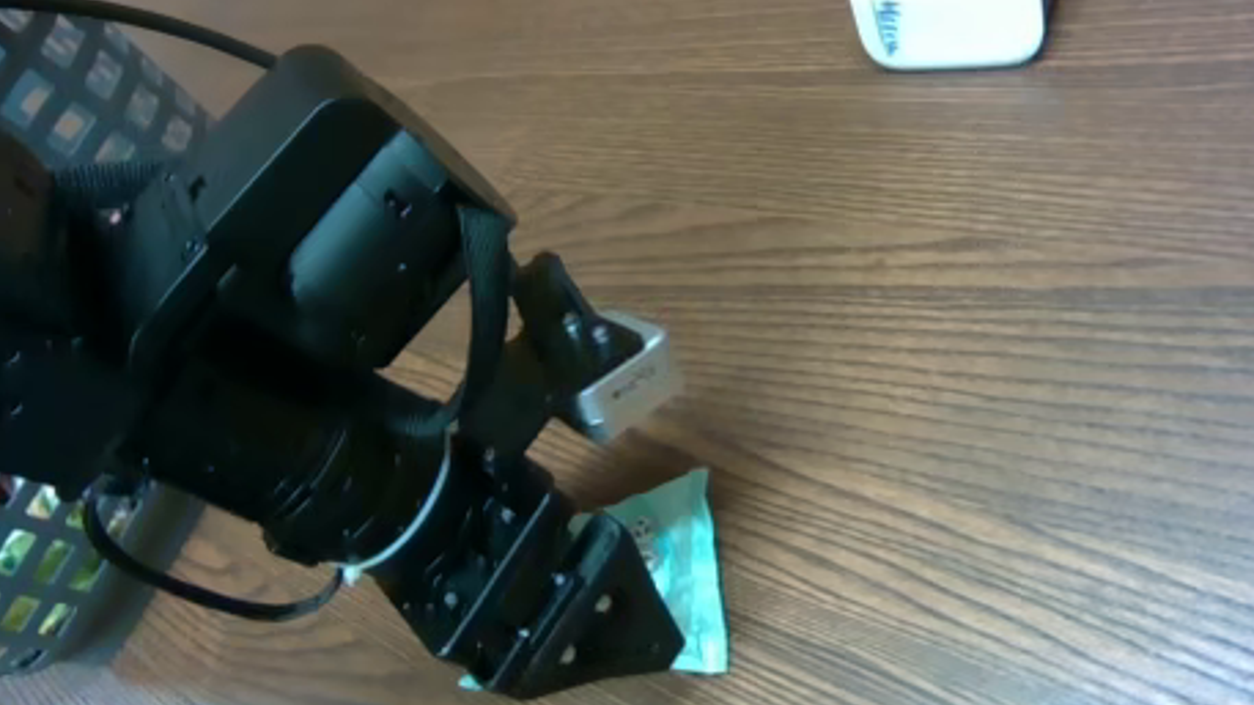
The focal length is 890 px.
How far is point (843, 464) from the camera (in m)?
0.382
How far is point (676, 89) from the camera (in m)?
0.531
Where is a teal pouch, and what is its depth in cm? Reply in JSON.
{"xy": [665, 517], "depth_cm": 40.5}
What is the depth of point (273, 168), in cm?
20.7
